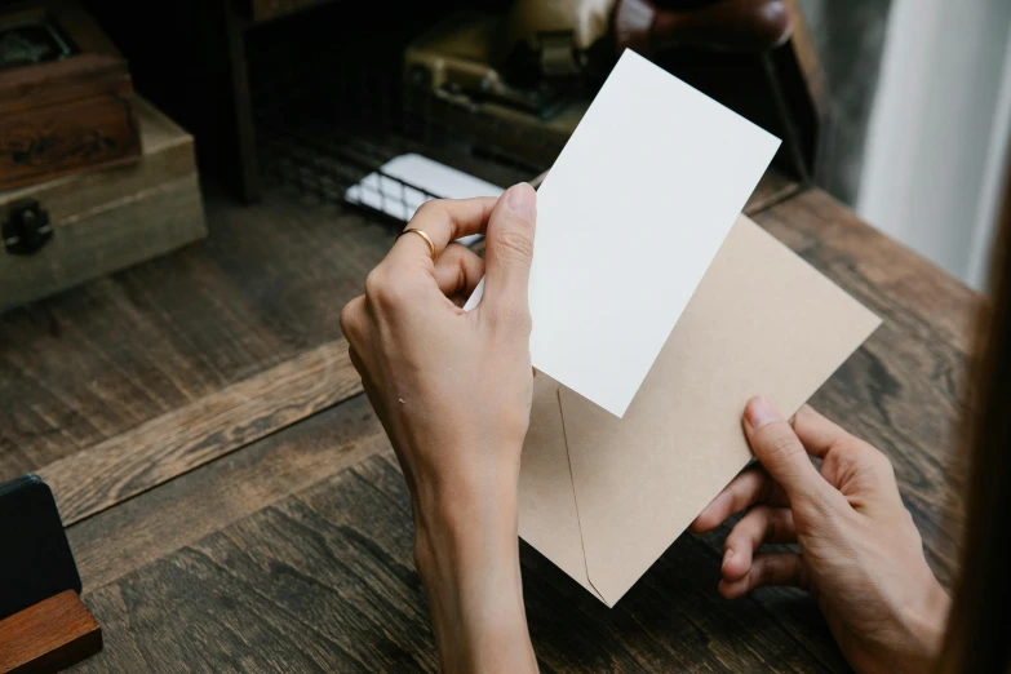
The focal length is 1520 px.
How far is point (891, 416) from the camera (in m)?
0.818
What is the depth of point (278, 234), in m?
0.969
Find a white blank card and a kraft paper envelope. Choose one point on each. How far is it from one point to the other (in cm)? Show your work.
White blank card: pixel (633, 226), depth ≈ 68.2 cm
Kraft paper envelope: pixel (682, 413), depth ≈ 70.7 cm
Gap in the image plane ≈ 8.9 cm
Depth gap = 70.7 − 68.2 = 2.5 cm
Total distance = √(gap in the image plane² + depth gap²) = √(8.9² + 2.5²) = 9.2 cm
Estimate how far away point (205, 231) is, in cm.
95.5
